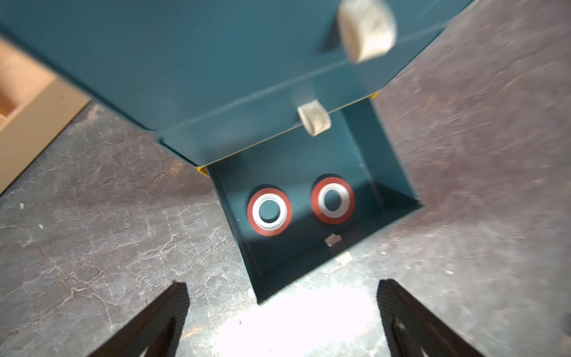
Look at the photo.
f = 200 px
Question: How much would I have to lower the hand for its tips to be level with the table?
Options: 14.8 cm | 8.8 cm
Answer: 14.8 cm

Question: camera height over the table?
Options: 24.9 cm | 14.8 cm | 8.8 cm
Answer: 24.9 cm

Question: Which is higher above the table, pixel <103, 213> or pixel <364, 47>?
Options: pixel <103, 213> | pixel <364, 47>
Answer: pixel <364, 47>

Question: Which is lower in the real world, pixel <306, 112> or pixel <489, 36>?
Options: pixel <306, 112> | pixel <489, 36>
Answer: pixel <489, 36>

